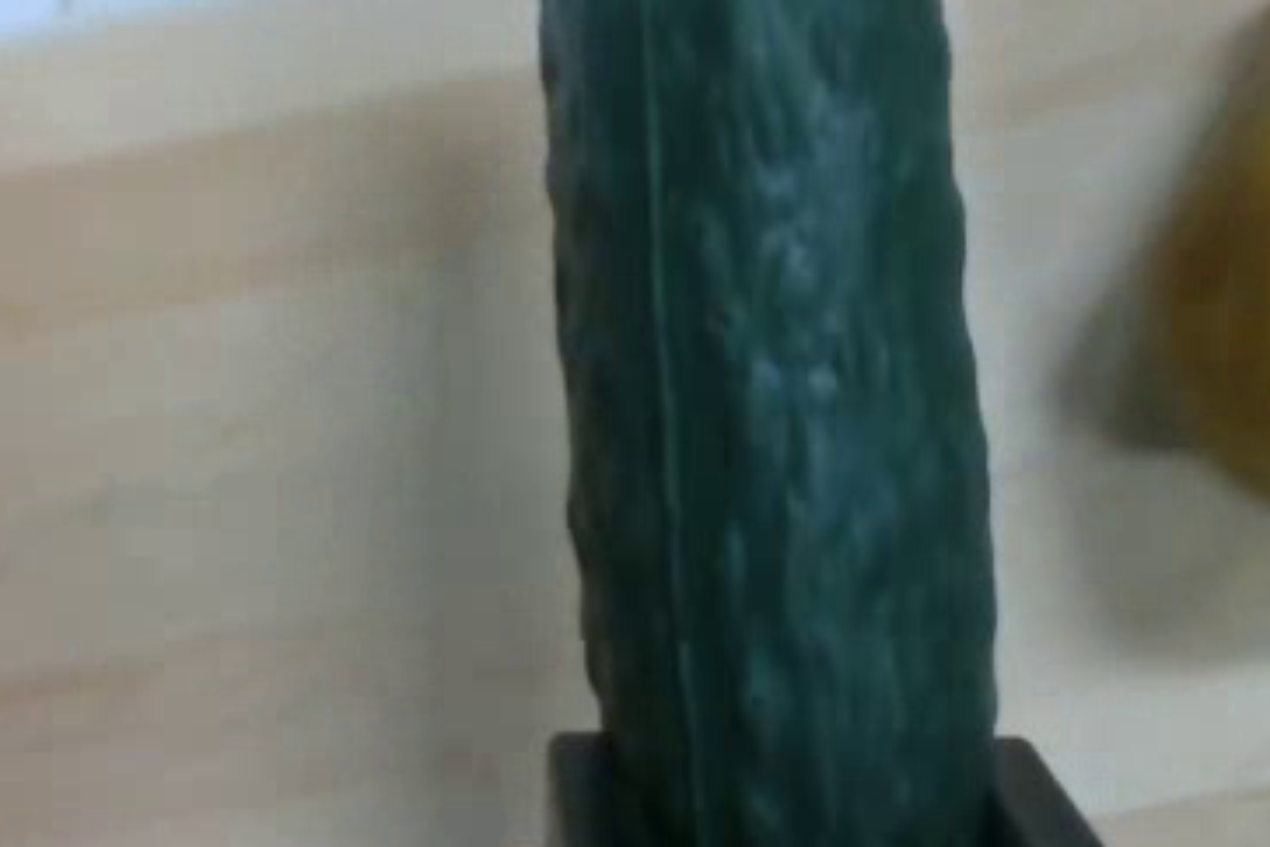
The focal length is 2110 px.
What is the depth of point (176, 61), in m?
0.308
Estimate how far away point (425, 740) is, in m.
0.287
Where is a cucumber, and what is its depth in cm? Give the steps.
Location: (750, 183)
Opposite edges: (570, 420), (975, 390)
Size in the image = sqrt((975 - 570)^2 + (420 - 390)^2) = 406 px
Physical size ≈ 3.0 cm
Depth = focal length * physical size / size in the image = 2110 * 3.0 / 406 = 15.6 cm
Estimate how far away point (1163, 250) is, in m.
0.259
